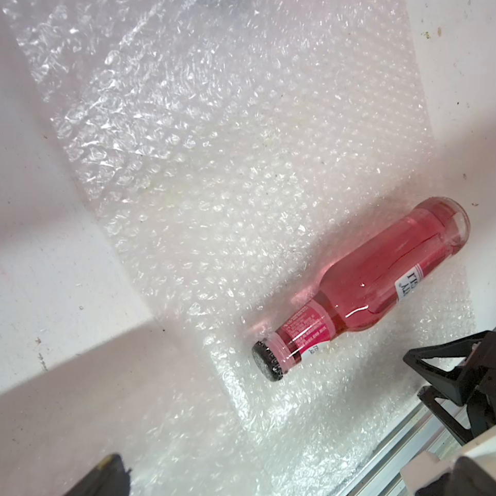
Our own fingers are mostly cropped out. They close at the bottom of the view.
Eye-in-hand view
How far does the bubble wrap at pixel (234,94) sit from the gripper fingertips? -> Approx. 21.9 centimetres
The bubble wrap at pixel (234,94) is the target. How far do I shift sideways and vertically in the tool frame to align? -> 3.2 centimetres to the left; 8.7 centimetres up
